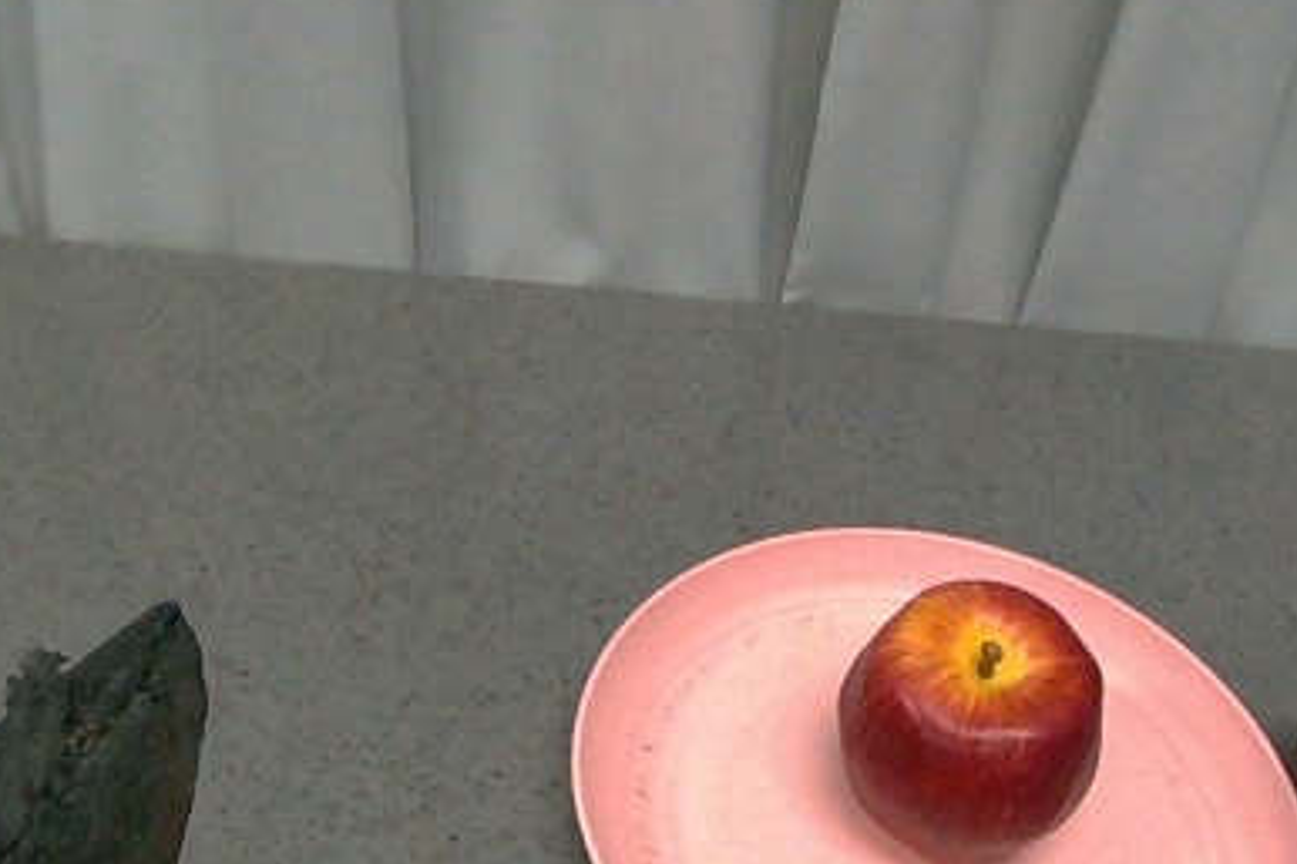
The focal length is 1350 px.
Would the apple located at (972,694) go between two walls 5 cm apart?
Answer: No
